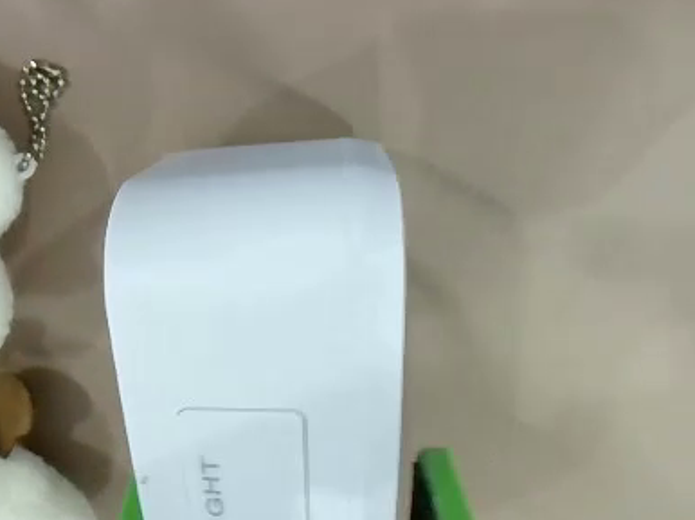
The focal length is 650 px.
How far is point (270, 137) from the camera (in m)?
0.158
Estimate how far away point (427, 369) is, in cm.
18.0
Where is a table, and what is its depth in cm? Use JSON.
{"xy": [591, 225], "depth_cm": 16.2}
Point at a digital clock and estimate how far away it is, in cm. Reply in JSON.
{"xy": [254, 297], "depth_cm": 9.6}
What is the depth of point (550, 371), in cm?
17.9
